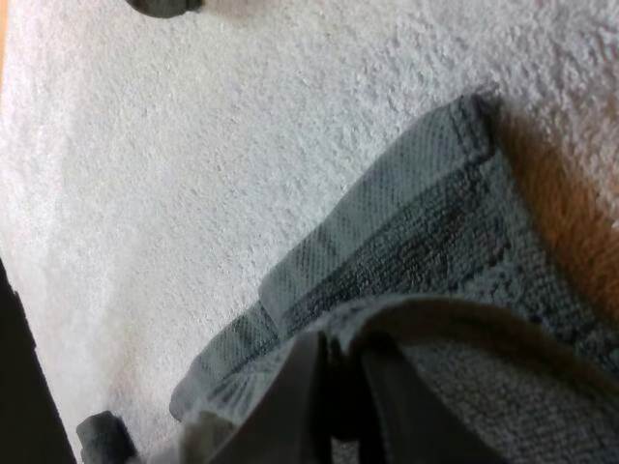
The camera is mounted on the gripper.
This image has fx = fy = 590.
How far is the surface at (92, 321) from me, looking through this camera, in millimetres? 476 millimetres
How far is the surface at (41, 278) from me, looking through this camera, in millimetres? 577 millimetres
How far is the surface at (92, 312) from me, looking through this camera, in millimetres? 470 millimetres
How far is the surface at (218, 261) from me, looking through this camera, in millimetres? 287 millimetres
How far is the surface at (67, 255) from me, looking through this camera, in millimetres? 489 millimetres
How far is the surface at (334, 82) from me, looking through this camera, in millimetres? 194 millimetres
